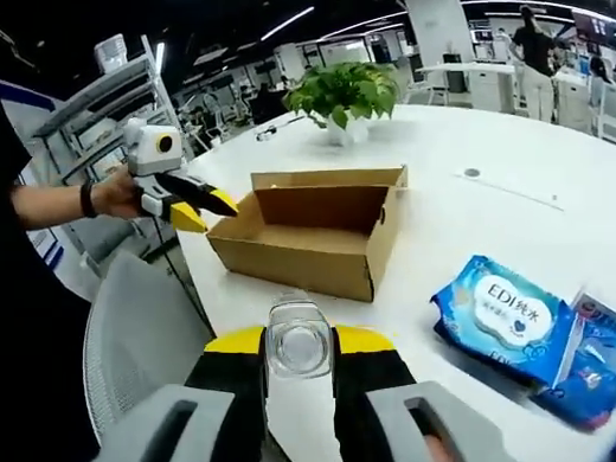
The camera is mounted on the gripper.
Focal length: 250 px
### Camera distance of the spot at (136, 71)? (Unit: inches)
63.1 in

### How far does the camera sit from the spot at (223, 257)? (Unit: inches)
17.3 in

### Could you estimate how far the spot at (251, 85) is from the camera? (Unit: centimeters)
502.0 cm

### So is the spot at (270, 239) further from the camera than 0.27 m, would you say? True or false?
true

